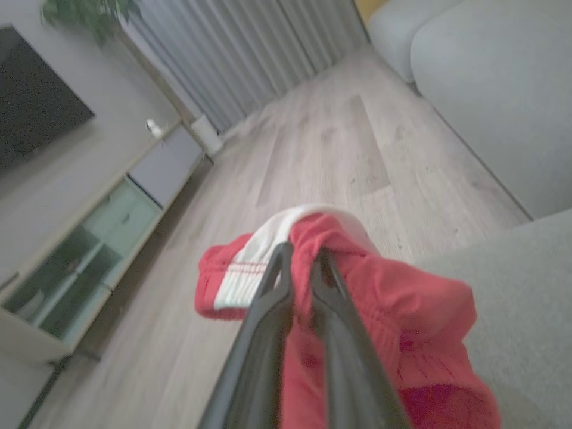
The surface at x=151, y=288 sits six feet from the camera.
Looking at the surface at x=341, y=31 and the low cabinet seen at x=86, y=263, what sits nearer the lens is the low cabinet seen at x=86, y=263.
The Euclidean distance from the surface at x=543, y=28 to the wooden floor seen at x=323, y=154 measures four feet.
The surface at x=514, y=155 is at a depth of two feet.
The wooden floor seen at x=323, y=154 is at a depth of five feet.
The z-distance from the camera to the surface at x=543, y=28 is two feet.
distance from the surface at x=329, y=99 to the low cabinet seen at x=86, y=263 is roughly seven feet
The distance between the lens and the surface at x=329, y=99 is eight feet.
